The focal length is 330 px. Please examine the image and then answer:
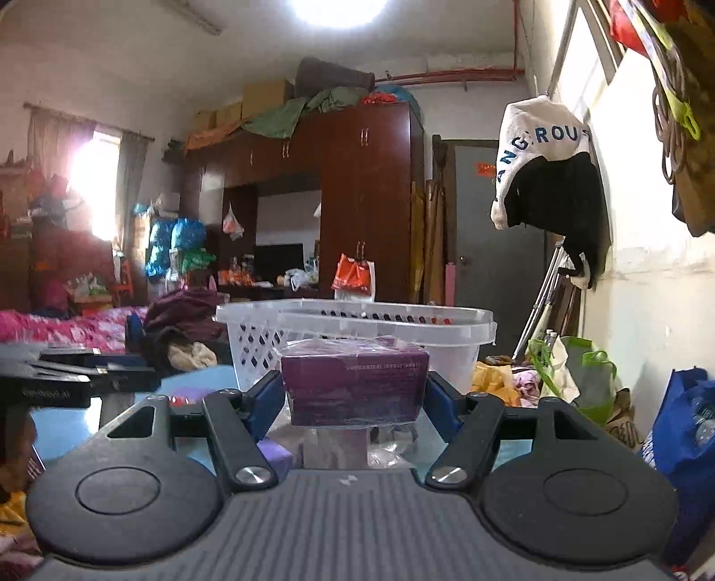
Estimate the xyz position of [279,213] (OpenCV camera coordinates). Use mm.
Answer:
(-789, -894, 3396)

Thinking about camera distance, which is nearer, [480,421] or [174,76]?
[480,421]

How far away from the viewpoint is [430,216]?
275.7cm

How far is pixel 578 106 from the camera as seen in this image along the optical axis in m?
1.126

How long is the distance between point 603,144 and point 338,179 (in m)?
2.097

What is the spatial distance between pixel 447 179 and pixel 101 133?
373.0 centimetres

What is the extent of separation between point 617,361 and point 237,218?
3.432 metres

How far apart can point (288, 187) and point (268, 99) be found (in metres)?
0.999

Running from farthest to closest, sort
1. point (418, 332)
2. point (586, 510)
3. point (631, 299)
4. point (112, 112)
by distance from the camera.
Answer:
point (112, 112) → point (631, 299) → point (418, 332) → point (586, 510)

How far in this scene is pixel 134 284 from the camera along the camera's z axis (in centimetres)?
314.1

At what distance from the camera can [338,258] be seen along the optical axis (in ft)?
8.899

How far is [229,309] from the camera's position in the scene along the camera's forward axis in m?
0.329

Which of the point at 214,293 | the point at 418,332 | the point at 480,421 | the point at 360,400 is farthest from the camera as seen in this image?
the point at 214,293

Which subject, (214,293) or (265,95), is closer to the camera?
(214,293)

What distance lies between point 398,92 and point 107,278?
129.06 inches

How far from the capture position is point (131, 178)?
3.045m

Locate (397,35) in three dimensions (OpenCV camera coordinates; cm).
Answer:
(40.2, -245.2, 237.8)

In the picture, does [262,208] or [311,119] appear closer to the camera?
[311,119]

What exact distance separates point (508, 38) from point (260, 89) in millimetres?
2556

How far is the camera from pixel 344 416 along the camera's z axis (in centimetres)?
11.8

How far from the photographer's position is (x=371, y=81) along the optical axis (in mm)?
2748

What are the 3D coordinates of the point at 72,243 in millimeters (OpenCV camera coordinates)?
(-2546, -496, 2194)

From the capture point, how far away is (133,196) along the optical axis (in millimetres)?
3116
